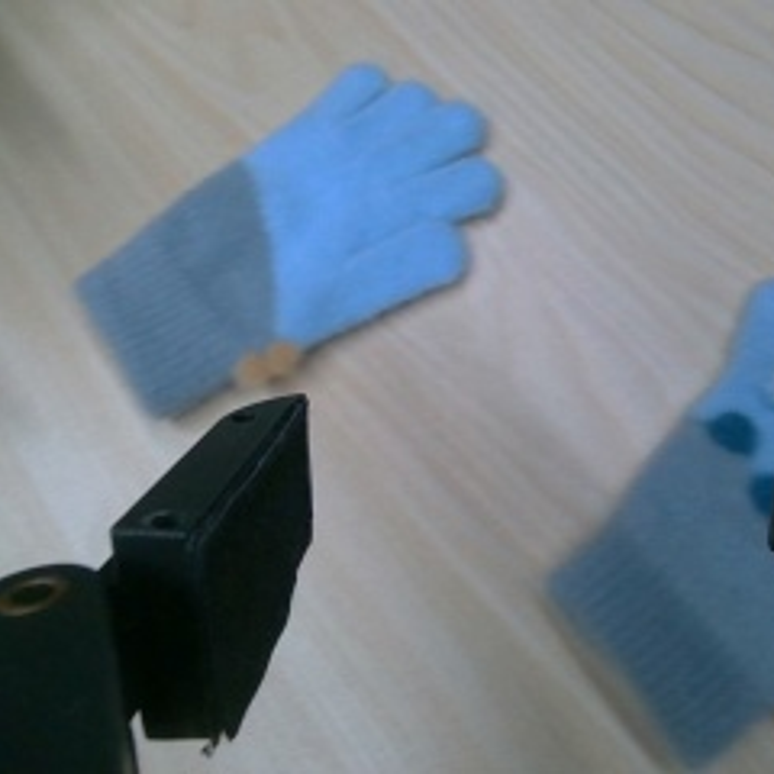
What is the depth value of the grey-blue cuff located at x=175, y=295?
20.9cm
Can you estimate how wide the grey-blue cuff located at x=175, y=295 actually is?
5.4cm
